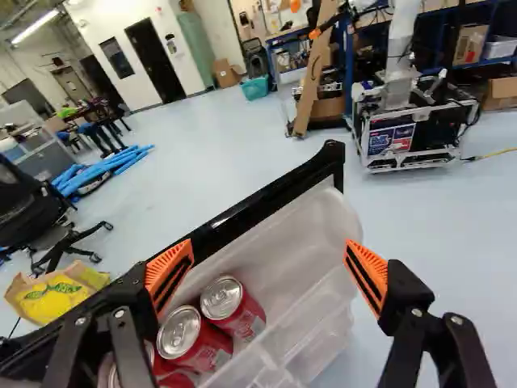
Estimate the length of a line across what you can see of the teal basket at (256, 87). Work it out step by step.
Actual span: about 48.9 cm
Edge pixels: (243, 92), (268, 84)
Apparent span = sqrt((268 - 243)^2 + (92 - 84)^2) = 26 px
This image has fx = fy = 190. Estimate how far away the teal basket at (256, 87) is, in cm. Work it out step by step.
Distance from the camera = focal length * actual span / apparent span = 190 * 48.9 / 26 = 357.3 cm
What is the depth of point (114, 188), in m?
2.396
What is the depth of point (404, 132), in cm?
115.8
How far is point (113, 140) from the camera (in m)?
3.562
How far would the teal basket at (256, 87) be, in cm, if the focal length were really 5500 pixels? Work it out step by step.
Distance from the camera = focal length * actual span / apparent span = 5500 * 48.9 / 26 = 10344.2 cm
